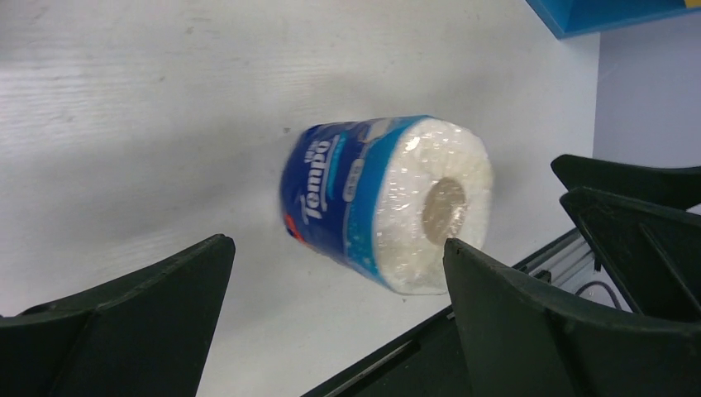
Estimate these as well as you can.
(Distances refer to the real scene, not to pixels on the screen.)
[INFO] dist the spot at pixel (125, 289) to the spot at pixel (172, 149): 15.1 centimeters.
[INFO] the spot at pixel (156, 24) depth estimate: 20.4 centimeters.
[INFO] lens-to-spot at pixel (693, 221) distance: 16.6 centimeters.
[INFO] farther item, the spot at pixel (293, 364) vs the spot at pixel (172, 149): The spot at pixel (293, 364).
